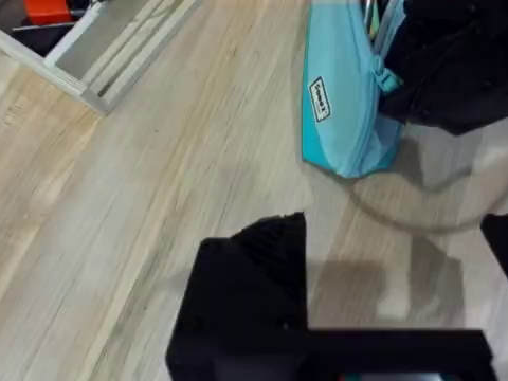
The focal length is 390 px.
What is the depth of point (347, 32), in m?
0.27
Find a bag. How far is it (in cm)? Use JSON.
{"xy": [349, 135], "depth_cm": 28.0}
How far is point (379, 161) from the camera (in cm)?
30.6
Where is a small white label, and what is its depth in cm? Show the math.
Position in the image: (316, 88)
Edges: (315, 79), (324, 118)
Size in pixels = sqrt((324 - 315)^2 + (118 - 79)^2) = 40 px
True size: about 3.3 cm
Distance from the camera = focal length * true size / size in pixels = 390 * 3.3 / 40 = 32.2 cm
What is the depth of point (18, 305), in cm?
30.2
